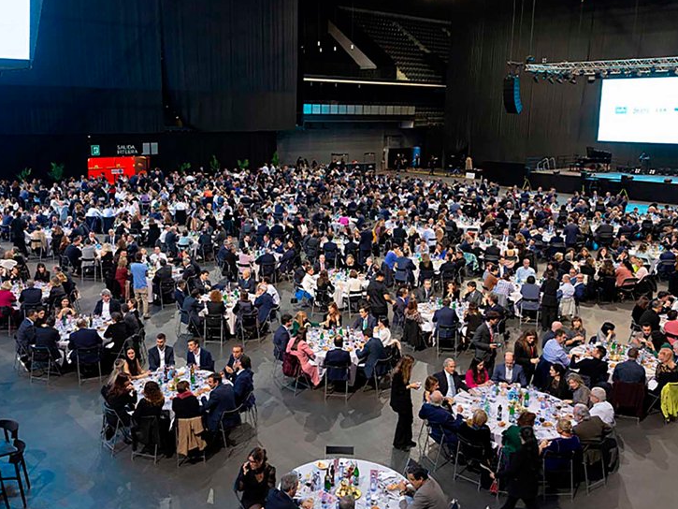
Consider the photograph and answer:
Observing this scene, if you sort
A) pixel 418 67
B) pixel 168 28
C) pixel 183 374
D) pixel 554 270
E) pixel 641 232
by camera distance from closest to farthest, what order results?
1. pixel 183 374
2. pixel 554 270
3. pixel 641 232
4. pixel 168 28
5. pixel 418 67

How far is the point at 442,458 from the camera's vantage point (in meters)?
8.65

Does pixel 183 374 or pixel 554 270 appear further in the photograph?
pixel 554 270

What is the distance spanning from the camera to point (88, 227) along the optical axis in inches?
829

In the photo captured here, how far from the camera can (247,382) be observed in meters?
8.94

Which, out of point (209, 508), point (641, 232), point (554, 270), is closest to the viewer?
point (209, 508)

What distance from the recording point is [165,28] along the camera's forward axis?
3368 cm

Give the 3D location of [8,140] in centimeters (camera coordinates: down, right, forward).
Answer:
(-548, -1592, 3133)

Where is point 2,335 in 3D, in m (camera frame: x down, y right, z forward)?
(1.66, -6.91, 13.33)

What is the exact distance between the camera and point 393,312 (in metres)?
14.5

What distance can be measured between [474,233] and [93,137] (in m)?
23.0

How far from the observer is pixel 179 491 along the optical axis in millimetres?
7888

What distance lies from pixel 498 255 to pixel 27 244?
1426 centimetres

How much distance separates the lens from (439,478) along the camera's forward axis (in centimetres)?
817

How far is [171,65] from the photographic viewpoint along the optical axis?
1354 inches

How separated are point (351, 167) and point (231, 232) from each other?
20.9 m

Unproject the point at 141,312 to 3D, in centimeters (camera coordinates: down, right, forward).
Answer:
(131, -441, 1443)

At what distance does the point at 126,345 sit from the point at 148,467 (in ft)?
9.07

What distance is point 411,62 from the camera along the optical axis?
4764 cm

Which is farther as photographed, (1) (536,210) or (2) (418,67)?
(2) (418,67)

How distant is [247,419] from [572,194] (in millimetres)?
26787

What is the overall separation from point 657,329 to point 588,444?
446cm
